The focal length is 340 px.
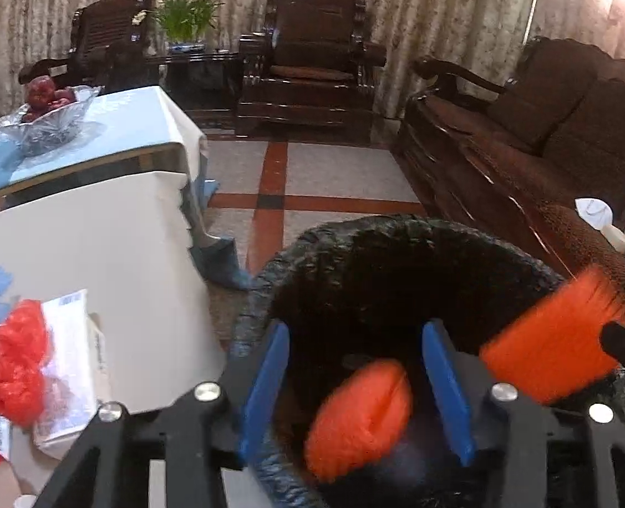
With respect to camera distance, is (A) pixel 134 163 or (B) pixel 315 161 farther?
(B) pixel 315 161

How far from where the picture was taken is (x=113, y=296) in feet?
0.902

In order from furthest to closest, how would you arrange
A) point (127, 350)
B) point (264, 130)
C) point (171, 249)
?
point (264, 130) > point (171, 249) > point (127, 350)

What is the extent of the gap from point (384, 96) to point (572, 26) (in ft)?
5.309

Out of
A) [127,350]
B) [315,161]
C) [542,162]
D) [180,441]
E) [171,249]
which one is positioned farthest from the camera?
[315,161]

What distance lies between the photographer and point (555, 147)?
1.158 meters

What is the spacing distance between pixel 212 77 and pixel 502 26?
7.195ft

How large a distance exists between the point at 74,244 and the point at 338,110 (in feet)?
5.884

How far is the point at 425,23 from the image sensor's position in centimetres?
215.1

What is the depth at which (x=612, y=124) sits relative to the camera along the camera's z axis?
89.0cm

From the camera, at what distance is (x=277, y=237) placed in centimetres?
121.3

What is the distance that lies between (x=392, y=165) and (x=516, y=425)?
6.114 feet

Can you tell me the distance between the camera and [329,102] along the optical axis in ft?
6.013

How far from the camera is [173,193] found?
46.4 centimetres

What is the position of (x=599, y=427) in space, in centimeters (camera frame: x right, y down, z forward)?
(6.6, 4.3, 5.1)

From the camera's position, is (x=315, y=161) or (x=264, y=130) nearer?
(x=315, y=161)

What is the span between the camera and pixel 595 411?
56mm

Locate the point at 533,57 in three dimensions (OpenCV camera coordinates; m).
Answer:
(1.235, -1.145, 1.419)

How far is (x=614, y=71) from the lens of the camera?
89.9cm

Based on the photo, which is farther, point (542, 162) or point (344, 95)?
point (344, 95)

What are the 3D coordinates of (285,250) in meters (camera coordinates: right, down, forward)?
(-0.023, -0.003, 0.290)

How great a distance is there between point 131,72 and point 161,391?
2418 millimetres

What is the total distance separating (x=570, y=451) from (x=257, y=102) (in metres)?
2.024
